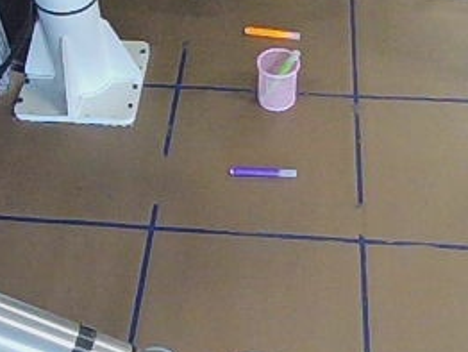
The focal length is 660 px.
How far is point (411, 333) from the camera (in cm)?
112.5
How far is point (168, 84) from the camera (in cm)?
148.5
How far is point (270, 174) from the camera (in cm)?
132.6
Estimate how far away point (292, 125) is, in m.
1.41
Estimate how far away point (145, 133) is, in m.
1.40
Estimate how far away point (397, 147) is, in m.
1.38
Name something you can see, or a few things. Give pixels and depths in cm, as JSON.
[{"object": "purple highlighter pen", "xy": [268, 172], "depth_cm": 132.7}, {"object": "orange highlighter pen", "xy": [258, 31], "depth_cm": 158.2}]
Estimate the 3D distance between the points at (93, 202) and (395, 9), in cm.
91.8
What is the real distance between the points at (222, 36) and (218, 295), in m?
0.72
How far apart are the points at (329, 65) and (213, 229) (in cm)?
54.0
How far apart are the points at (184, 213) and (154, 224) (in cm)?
6.2
